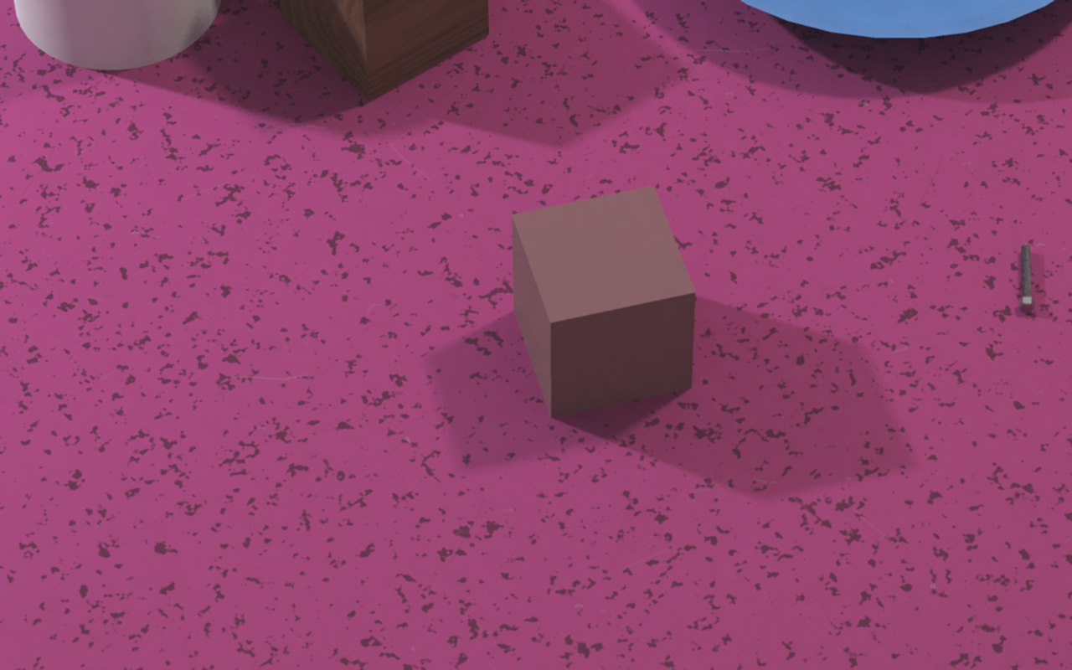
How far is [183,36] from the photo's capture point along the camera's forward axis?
4.136ft

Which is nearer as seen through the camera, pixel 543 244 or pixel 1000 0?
pixel 543 244

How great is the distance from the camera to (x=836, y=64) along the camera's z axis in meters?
1.258

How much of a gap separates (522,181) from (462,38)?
0.216 ft

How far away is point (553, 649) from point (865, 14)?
11.13 inches

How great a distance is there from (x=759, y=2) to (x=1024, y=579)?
24.3cm

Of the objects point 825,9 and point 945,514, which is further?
point 825,9

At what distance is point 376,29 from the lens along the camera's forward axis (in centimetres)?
122.5

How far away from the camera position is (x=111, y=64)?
4.124 feet

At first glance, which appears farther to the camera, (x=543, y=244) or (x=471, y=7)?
(x=471, y=7)

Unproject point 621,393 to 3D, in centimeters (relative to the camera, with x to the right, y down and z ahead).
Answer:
(2.8, 1.9, 115.7)

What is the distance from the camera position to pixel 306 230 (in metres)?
1.210

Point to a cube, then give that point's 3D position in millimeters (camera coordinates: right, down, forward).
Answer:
(603, 301), at (21, -11, 1127)

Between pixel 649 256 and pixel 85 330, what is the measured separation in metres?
0.190

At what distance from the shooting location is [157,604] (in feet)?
3.643

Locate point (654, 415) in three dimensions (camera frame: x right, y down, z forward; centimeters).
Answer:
(3.8, 2.6, 115.7)

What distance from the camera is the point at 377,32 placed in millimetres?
1226

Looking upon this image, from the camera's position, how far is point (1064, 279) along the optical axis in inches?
46.98
